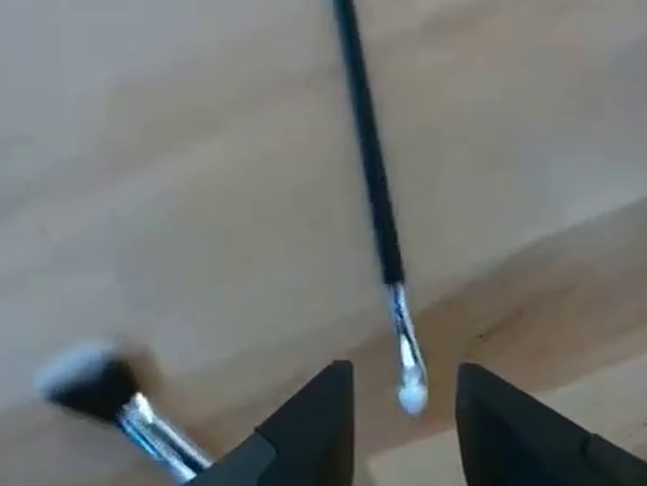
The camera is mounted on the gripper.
### What's the distance between the gripper's fingertips and the fluffy-headed brush seen at (89, 379) (centimetres)?
10.1 cm.

